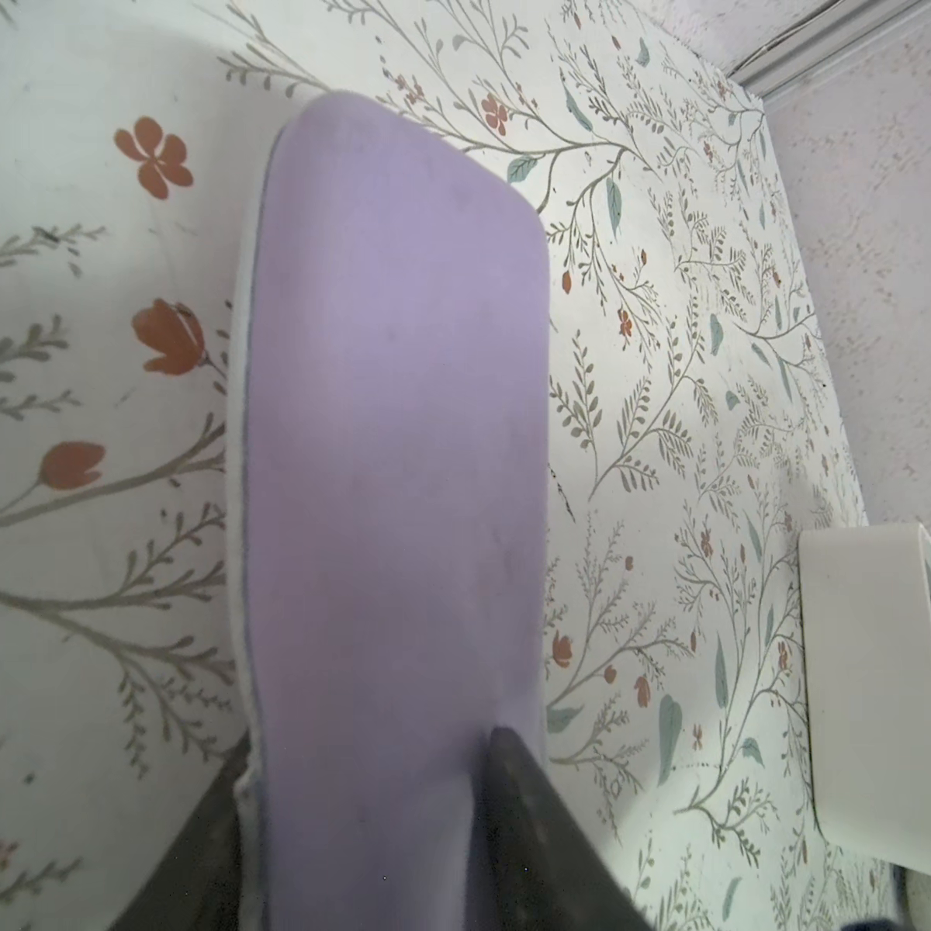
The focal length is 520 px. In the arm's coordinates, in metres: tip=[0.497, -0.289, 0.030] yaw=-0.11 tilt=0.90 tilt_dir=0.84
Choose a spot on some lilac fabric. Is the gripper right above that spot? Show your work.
Lilac fabric: pixel (430, 292)
Spot straight below the gripper: (391, 755)
Gap right in the image ≈ 0.011 m
Gap up in the image ≈ 0.091 m
Image right, in the arm's axes = (cos(yaw), sin(yaw)) = (cos(-0.11), sin(-0.11)) = (0.994, -0.110)
Image up, in the arm's axes = (-sin(yaw), cos(yaw)) = (0.110, 0.994)
Move = gap right × image right + gap up × image up = 0.011 × (0.994, -0.110) + 0.091 × (0.110, 0.994) = (0.021, 0.089) m
Goal = tip + move = (0.497, -0.289) + (0.021, 0.089) = (0.518, -0.200) m
Length of the move = √(0.021² + 0.089²) = 0.091 m
Lined up (within 0.02 m)? 0.091 ≥ 0.02, so no
